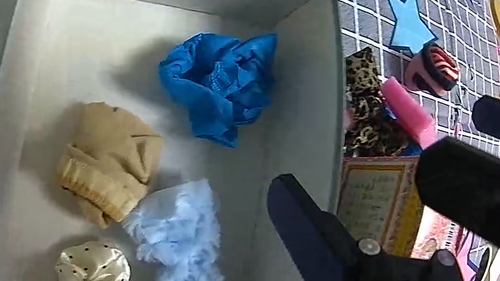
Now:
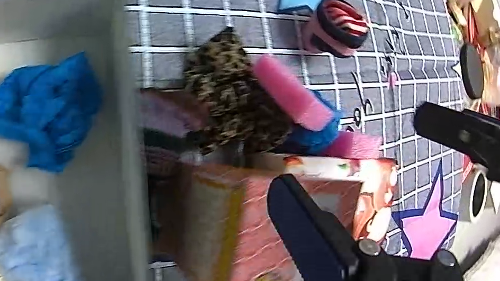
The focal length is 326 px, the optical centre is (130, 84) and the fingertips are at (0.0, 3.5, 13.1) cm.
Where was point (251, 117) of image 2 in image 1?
[377, 129]
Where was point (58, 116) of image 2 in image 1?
[242, 90]
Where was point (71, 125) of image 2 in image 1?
[251, 101]
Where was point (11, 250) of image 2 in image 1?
[158, 223]
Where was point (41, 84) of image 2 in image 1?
[232, 54]
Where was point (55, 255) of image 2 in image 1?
[206, 233]
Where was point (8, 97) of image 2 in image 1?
[190, 59]
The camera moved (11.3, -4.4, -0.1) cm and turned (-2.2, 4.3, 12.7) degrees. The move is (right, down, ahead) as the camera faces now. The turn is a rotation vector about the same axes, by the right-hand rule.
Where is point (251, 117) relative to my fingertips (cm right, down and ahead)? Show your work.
In image 1: (377, 129)
Lens distortion: too large to triangulate
Estimated depth ≈ 25.6 cm
Right of the camera ≈ 10.0 cm
Down from the camera ≈ 2.7 cm
Offset = (right, down, depth) - fingertips = (10.0, 2.7, 25.6) - (0.0, 3.5, 13.1) = (10.0, -0.8, 12.5) cm
Between the fingers? no
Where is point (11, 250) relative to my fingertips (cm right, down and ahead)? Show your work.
In image 1: (158, 223)
Lens distortion: too large to triangulate
Estimated depth ≈ 21.0 cm
Right of the camera ≈ -8.9 cm
Down from the camera ≈ 12.4 cm
Offset = (right, down, depth) - fingertips = (-8.9, 12.4, 21.0) - (0.0, 3.5, 13.1) = (-8.9, 8.9, 7.9) cm
Between the fingers? no
